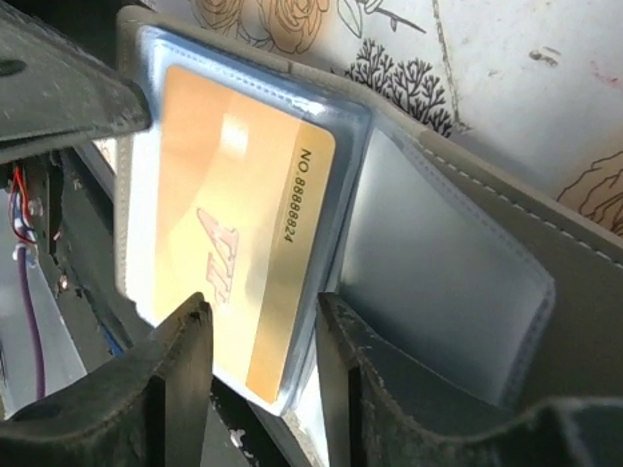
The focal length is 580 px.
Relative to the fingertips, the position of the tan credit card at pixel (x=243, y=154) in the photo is higher.
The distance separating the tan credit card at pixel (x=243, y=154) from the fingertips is 39 millimeters.
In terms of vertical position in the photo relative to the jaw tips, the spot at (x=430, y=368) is further down.
